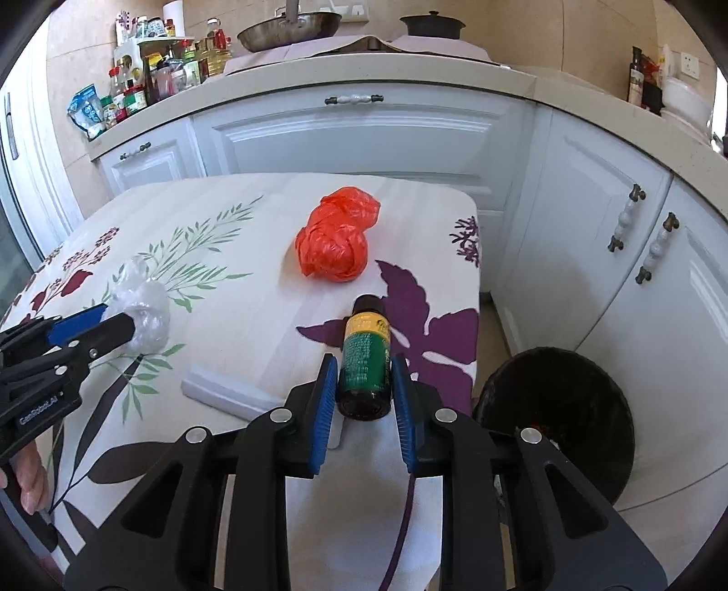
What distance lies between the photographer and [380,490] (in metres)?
0.099

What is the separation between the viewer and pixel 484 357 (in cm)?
76.7

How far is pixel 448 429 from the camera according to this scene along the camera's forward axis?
0.068 metres

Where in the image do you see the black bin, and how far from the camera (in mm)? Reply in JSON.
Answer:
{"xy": [559, 409], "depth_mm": 359}

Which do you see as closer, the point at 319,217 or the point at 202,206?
the point at 319,217

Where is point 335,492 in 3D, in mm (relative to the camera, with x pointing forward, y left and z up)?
(100, 13, -87)

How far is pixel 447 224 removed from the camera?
244 mm

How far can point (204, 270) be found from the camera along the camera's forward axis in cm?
21.1

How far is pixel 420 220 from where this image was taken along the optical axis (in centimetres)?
24.8

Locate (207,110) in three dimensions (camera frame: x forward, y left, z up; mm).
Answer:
(460, 356, 412)

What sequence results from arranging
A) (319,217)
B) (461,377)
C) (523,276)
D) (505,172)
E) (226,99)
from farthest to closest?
(523,276) → (505,172) → (226,99) → (319,217) → (461,377)

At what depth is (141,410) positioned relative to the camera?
12.1 centimetres

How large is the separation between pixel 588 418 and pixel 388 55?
0.731 metres

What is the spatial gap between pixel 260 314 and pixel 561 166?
59.4cm

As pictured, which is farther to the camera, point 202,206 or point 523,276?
point 523,276

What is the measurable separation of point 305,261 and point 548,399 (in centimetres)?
43.7

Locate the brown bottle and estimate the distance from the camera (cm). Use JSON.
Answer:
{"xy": [365, 358], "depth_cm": 11.8}

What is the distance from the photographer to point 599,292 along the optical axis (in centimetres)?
35.7

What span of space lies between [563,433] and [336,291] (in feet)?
1.515
